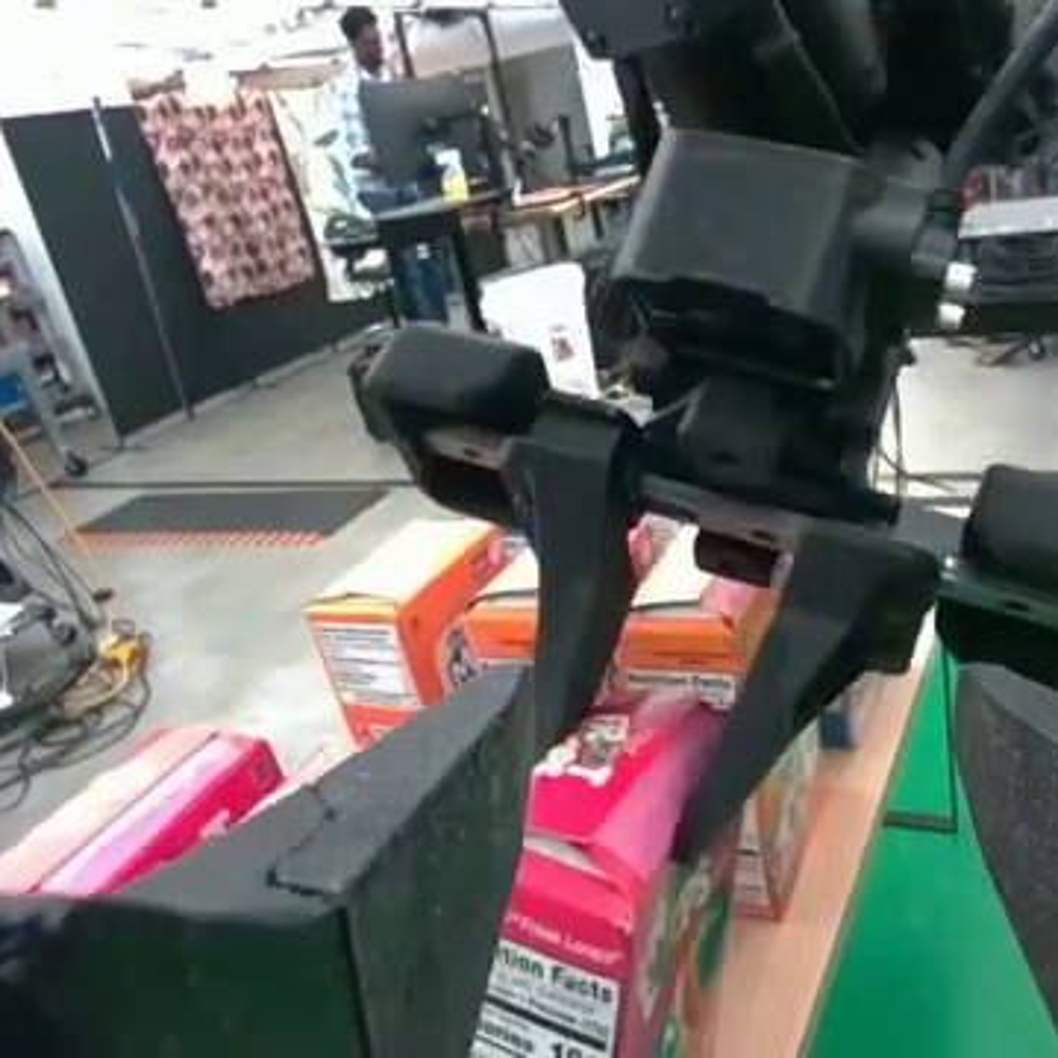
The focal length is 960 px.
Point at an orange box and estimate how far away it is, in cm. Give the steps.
Position in the image: (389, 612)
Edge pixels: (331, 679), (509, 549)
Apparent size = √((509 - 331)² + (679 - 549)²) = 220 px
Actual size ≈ 8.3 cm
Distance from the camera = focal length · actual size / apparent size = 960 · 8.3 / 220 = 36.2 cm
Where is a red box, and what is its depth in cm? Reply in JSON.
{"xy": [609, 953], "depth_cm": 17.7}
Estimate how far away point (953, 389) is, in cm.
383.6
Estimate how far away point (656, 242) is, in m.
0.19
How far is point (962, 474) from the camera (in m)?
3.11
